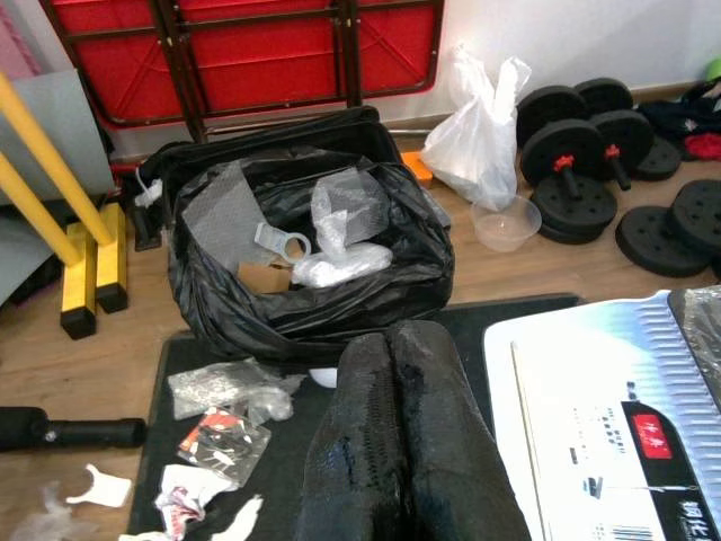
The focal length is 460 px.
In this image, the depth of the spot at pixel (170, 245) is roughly 77.9 centimetres.
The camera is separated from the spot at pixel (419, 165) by 122.5 centimetres.
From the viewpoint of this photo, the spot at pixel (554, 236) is 110.1 centimetres away.
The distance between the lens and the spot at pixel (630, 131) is 112.3 centimetres.
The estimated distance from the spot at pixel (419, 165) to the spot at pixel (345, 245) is 45.2 centimetres.
